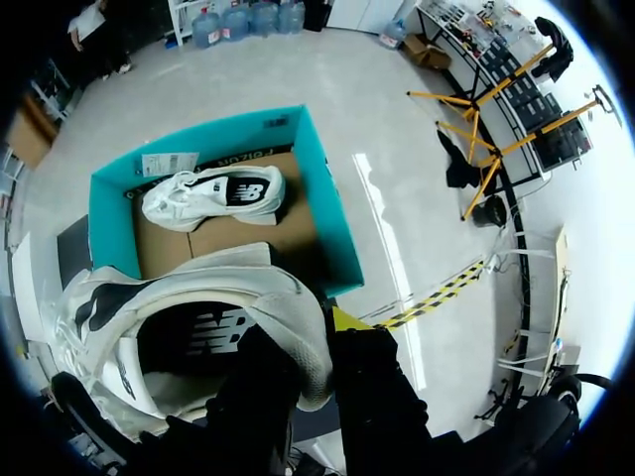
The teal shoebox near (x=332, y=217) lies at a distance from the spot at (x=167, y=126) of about 1.59 m.
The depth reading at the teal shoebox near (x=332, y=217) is 0.30 m.
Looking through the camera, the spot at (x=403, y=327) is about 1.25 m away.
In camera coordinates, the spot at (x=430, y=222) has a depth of 1.42 m.
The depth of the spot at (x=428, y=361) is 1.26 m.
